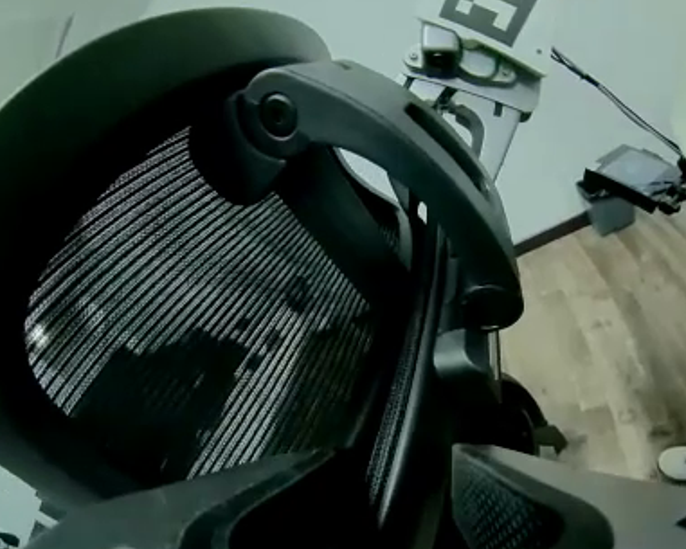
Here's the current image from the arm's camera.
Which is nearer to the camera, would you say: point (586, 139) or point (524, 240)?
Comparing how far point (586, 139) and point (524, 240) are from the camera, the nearer is point (586, 139).
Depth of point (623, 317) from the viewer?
From where the picture was taken, point (623, 317) is about 30.0 inches away.
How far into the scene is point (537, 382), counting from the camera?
In camera coordinates, point (537, 382) has a depth of 34.5 inches.
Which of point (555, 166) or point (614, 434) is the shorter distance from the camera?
From the camera's viewpoint, the closer of point (555, 166) and point (614, 434) is point (614, 434).
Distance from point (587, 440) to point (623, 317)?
Between point (623, 317) and point (587, 440), the distance is 21.7 inches.
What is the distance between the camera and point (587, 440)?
Point (587, 440) is at a depth of 23.1 inches.
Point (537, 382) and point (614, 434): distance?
Measured point to point, point (537, 382) and point (614, 434) are 14.6 inches apart.
